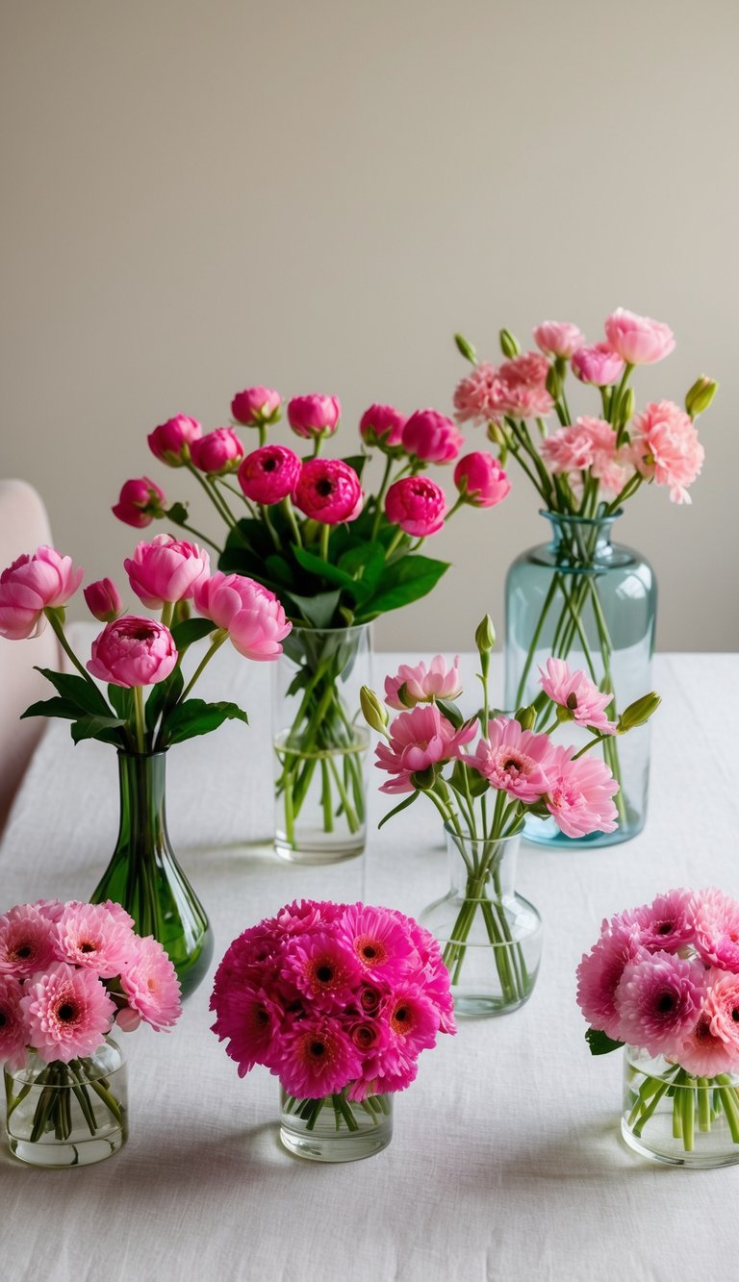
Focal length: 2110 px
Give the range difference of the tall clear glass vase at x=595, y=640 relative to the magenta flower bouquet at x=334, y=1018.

0.52 m, approximately.

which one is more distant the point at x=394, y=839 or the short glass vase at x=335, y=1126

The point at x=394, y=839 is more distant.

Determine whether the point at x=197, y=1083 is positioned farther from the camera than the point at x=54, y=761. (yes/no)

no

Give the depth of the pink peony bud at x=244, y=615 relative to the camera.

About 1.46 m.

